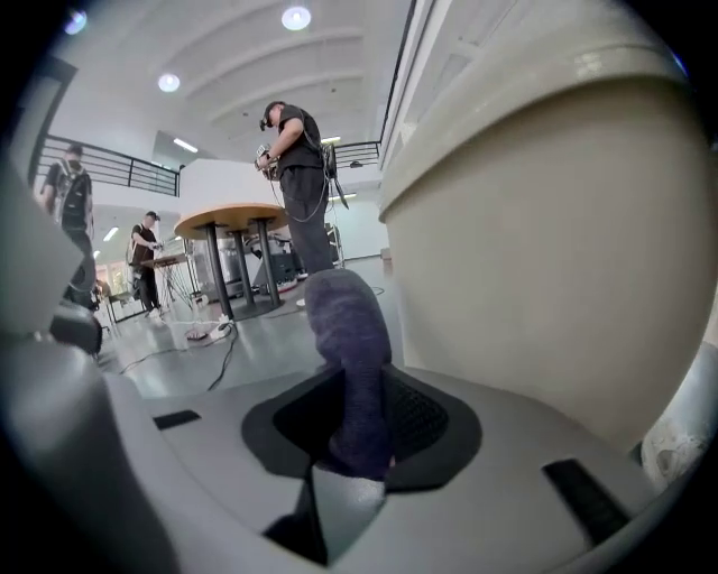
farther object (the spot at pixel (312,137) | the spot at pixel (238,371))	spot at pixel (312,137)
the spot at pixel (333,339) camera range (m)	0.11
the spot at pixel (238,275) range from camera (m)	2.01
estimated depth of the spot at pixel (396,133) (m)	2.53
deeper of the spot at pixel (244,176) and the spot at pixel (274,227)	spot at pixel (244,176)
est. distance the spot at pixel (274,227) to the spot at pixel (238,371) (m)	1.44
